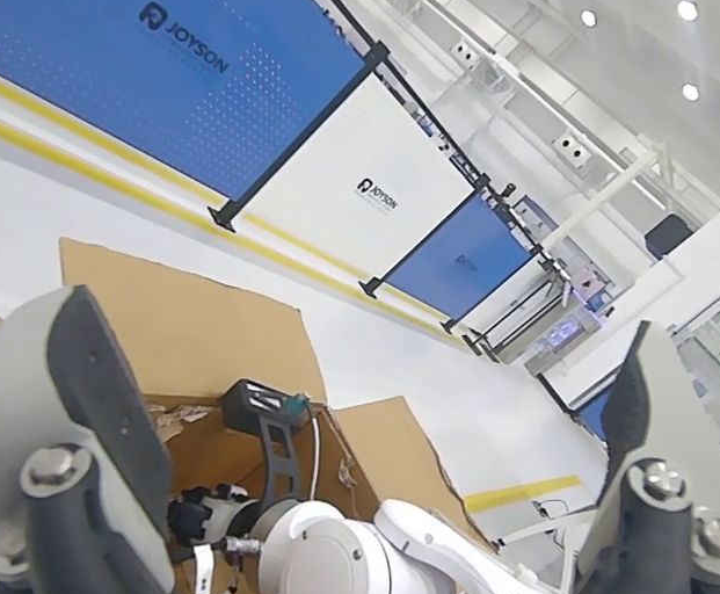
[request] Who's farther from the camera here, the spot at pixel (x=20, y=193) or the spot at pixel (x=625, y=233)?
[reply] The spot at pixel (x=625, y=233) is further.
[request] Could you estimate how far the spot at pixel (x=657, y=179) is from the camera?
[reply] I'd estimate 25.7 ft.
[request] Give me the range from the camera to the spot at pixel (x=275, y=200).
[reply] Roughly 9.7 ft.
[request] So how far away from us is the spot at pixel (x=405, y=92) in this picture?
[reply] Roughly 9.4 ft.
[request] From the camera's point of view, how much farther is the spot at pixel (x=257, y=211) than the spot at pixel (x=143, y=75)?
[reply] My estimate is 2.7 ft.
